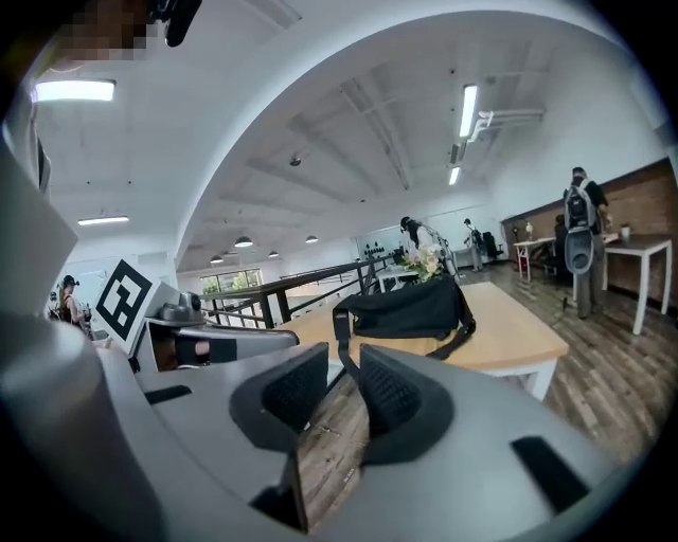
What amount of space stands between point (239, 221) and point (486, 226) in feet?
27.775

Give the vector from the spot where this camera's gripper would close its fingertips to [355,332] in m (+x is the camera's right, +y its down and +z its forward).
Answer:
(0.063, 0.209, 0.493)

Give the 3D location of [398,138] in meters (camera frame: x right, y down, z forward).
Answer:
(1.271, -2.841, 2.838)

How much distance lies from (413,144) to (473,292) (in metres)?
3.967

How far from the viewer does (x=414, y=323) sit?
469 mm

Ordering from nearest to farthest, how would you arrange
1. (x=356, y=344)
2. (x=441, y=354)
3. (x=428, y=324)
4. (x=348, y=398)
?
(x=441, y=354), (x=428, y=324), (x=356, y=344), (x=348, y=398)

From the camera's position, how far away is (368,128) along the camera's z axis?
256.7cm

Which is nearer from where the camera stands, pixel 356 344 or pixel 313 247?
pixel 356 344

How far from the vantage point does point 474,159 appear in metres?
3.063

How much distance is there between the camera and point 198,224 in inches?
79.84

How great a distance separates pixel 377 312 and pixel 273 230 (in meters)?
6.653

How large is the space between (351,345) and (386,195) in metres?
6.356

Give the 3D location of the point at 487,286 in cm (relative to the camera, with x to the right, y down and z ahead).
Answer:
(85.7, 11.6, 73.3)

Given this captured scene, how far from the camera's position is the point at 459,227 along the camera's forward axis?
4.750 meters

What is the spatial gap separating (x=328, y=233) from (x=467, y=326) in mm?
6080

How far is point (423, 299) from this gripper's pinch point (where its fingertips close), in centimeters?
47.7

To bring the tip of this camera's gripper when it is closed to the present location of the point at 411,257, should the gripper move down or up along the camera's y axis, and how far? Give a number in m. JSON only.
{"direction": "up", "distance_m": 0.094}

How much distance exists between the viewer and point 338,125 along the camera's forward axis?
2429 millimetres

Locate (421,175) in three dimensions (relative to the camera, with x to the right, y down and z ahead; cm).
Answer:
(270.2, -309.9, 462.8)

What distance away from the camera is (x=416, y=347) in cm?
42.7

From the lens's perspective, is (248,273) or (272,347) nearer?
(272,347)

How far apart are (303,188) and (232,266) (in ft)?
13.611

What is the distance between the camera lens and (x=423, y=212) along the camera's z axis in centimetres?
534.0

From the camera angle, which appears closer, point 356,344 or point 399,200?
point 356,344

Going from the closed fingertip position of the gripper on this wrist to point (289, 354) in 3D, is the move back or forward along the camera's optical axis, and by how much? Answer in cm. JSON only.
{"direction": "back", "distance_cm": 2.6}

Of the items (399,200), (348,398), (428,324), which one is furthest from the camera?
(399,200)

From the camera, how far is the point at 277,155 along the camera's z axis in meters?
2.940
